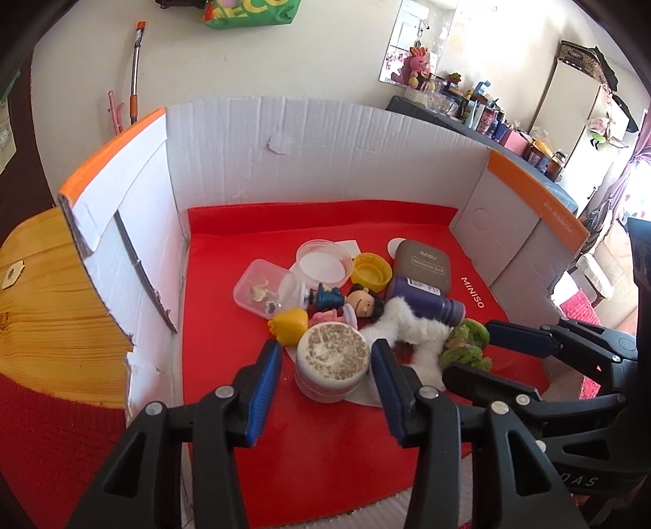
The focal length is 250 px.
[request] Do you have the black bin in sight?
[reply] No
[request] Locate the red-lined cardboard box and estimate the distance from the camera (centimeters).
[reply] 326,134, 14.8 centimeters
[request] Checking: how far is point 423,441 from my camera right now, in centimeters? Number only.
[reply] 6.1
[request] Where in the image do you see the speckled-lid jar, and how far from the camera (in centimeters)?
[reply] 332,362, 10.5 centimeters
